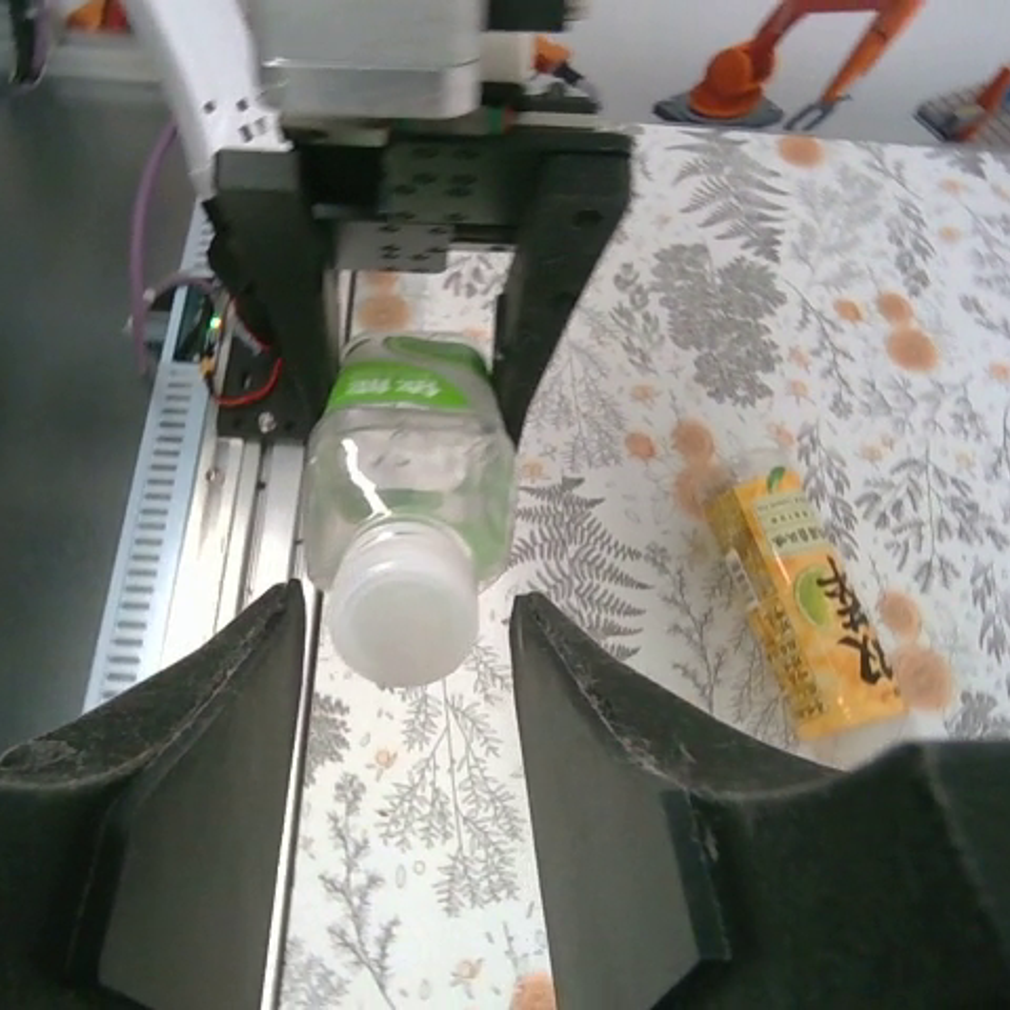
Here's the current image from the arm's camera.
**How broad is the smooth pale round cap? Reply in plain English.**
The smooth pale round cap: about 0.032 m.

**From the camera, how far is the smooth pale round cap? Reply in plain English.**
It's roughly 0.174 m from the lens.

